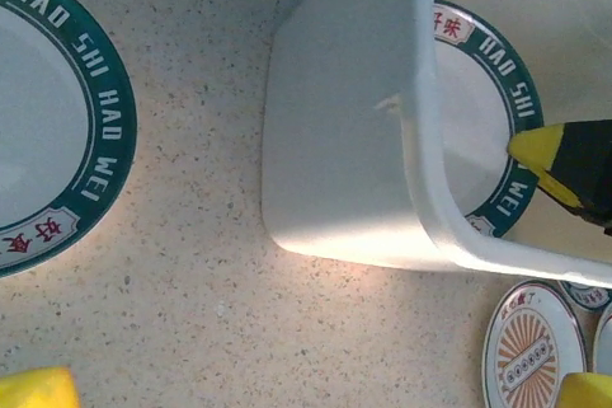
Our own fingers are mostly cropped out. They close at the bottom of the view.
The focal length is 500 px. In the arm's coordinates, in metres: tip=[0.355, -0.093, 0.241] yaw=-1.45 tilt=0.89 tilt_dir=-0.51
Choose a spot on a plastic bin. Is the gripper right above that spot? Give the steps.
Plastic bin: pixel (356, 191)
Going straight down, the gripper lands at: (77, 345)
Offset right in the picture ≈ 0.101 m
Offset up in the picture ≈ 0.078 m
Picture right, in the arm's axes = (cos(yaw), sin(yaw)) = (cos(-1.45), sin(-1.45)) = (0.121, -0.993)
Picture up, in the arm's axes = (-sin(yaw), cos(yaw)) = (0.993, 0.121)
Move = offset right · picture right + offset up · picture up = 0.101 · (0.121, -0.993) + 0.078 · (0.993, 0.121) = (0.090, -0.091) m
Goal = tip + move = (0.355, -0.093) + (0.090, -0.091) = (0.445, -0.184) m
Length of the move = √(0.090² + (-0.091)²) = 0.128 m
Lined up (within 0.02 m)? 0.128 ≥ 0.02, so no
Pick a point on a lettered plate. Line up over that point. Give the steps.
Lettered plate: pixel (489, 99)
Going straight down, the gripper lands at: (77, 345)
Offset right in the picture ≈ 0.247 m
Offset up in the picture ≈ 0.175 m
Picture right, in the arm's axes = (cos(yaw), sin(yaw)) = (cos(-1.45), sin(-1.45)) = (0.121, -0.993)
Picture up, in the arm's axes = (-sin(yaw), cos(yaw)) = (0.993, 0.121)
Move = offset right · picture right + offset up · picture up = 0.247 · (0.121, -0.993) + 0.175 · (0.993, 0.121) = (0.204, -0.224) m
Goal = tip + move = (0.355, -0.093) + (0.204, -0.224) = (0.559, -0.317) m
Length of the move = √(0.204² + (-0.224)²) = 0.303 m
Lined up already (within 0.02 m)? 0.303 ≥ 0.02, so no
